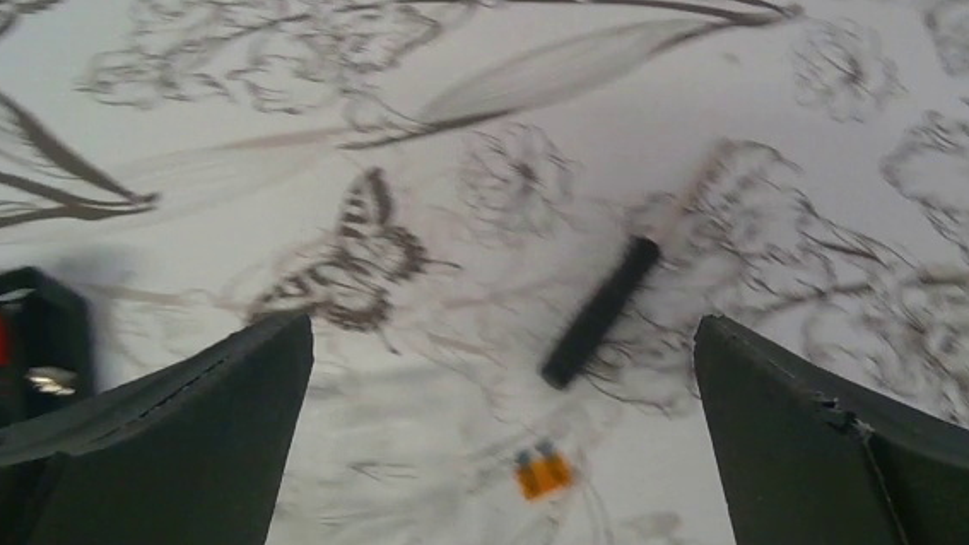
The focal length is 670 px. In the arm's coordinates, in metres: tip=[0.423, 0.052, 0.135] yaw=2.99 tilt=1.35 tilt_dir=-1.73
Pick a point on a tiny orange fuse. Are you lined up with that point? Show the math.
Tiny orange fuse: pixel (544, 474)
Spot straight below the gripper: (498, 440)
Error right in the image ≈ 0.018 m
Error up in the image ≈ -0.012 m
Image right, in the arm's axes = (cos(yaw), sin(yaw)) = (cos(2.99), sin(2.99)) = (-0.989, 0.151)
Image up, in the arm's axes = (-sin(yaw), cos(yaw)) = (-0.151, -0.989)
Move = error right × image right + error up × image up = 0.018 × (-0.989, 0.151) + (-0.012) × (-0.151, -0.989) = (-0.016, 0.015) m
Goal = tip + move = (0.423, 0.052) + (-0.016, 0.015) = (0.407, 0.067) m
Length of the move = √((-0.016)² + 0.015²) = 0.022 m
Lined up (within 0.02 m)? 0.022 ≥ 0.02, so no
